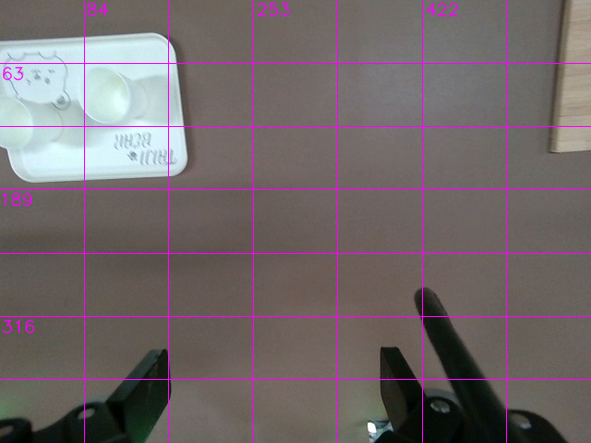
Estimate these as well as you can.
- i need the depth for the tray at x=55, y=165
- It's about 61.9 centimetres away.
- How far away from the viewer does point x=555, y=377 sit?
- 66.9 centimetres.
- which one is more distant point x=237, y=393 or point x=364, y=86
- Point x=237, y=393 lies farther out.
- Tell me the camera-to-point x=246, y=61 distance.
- 56.1 centimetres.
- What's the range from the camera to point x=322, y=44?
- It's roughly 54.9 centimetres from the lens.
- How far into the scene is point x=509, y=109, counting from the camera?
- About 55.7 centimetres.
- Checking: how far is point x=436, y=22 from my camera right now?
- Point x=436, y=22 sits about 53.3 centimetres away.
